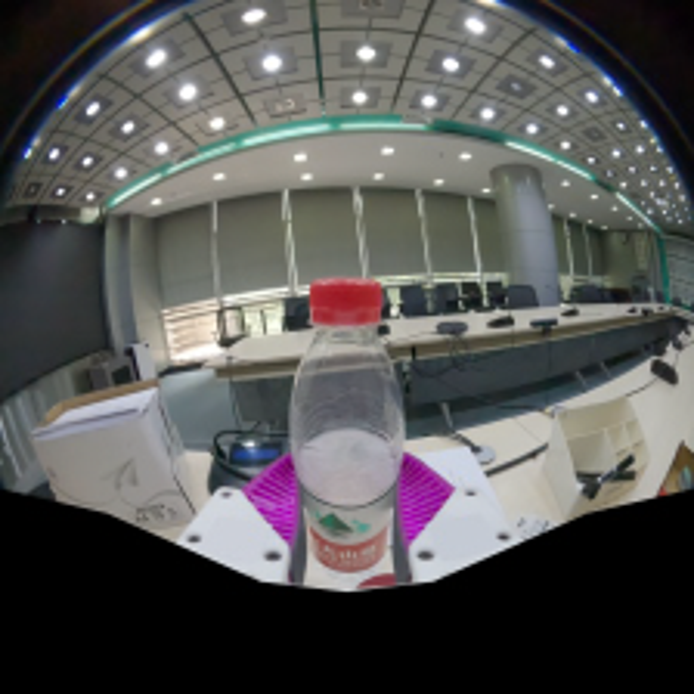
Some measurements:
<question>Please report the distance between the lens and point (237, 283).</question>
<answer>454.2 cm</answer>
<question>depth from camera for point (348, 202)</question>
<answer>471.0 cm</answer>
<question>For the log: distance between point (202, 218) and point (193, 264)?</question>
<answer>91.7 cm</answer>
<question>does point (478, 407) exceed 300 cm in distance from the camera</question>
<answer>nope</answer>
